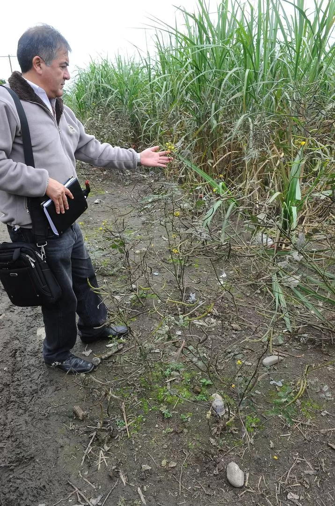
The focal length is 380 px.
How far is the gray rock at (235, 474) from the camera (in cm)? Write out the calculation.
Edges: (234, 462), (236, 488)
Physical size ≈ 10.7 cm
Size in the image = √((236 − 234)² + (488 − 462)²) = 26 px
Depth = focal length × physical size ÷ size in the image = 380 × 10.7 ÷ 26 = 156.4 cm
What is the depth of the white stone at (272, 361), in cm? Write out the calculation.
Edges: (262, 364), (282, 357)
Physical size ≈ 11.7 cm
Size in the image = √((282 − 262)² + (364 − 357)²) = 21 px
Depth = focal length × physical size ÷ size in the image = 380 × 11.7 ÷ 21 = 211.7 cm
